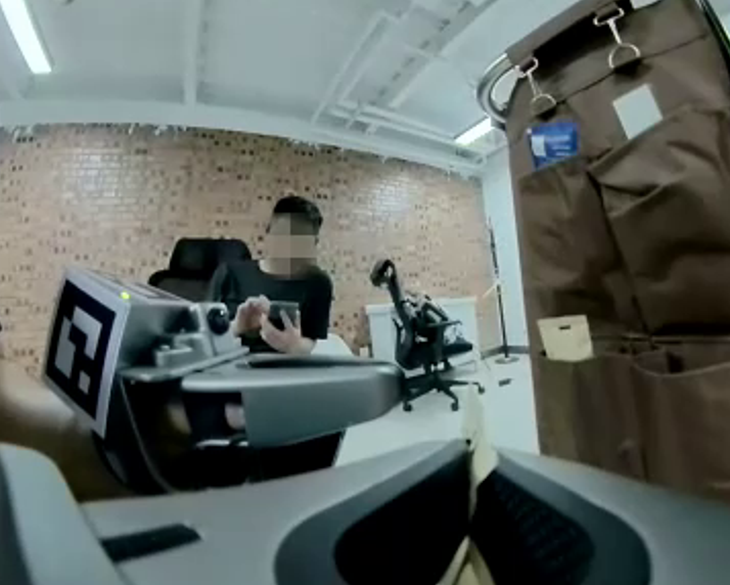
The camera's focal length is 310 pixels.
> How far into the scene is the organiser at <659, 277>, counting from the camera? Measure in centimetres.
17.1 centimetres
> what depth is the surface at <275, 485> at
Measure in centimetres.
7.4 centimetres
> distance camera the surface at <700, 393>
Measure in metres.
0.134 metres
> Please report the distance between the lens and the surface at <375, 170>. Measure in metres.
3.165 metres
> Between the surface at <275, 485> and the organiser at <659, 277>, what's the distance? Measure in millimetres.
278 millimetres
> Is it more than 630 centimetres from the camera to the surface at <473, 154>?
Nope
